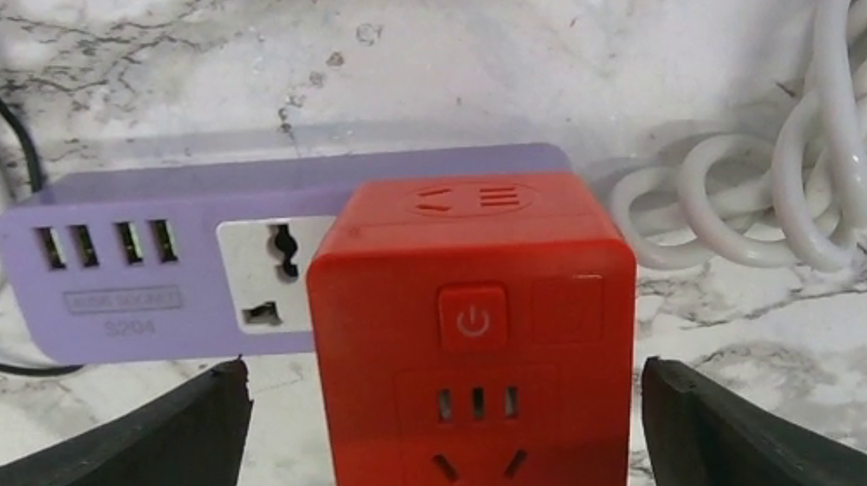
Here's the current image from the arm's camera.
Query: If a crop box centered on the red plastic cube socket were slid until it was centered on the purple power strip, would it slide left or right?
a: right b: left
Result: b
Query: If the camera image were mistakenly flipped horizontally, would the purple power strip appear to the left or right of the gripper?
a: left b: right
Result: b
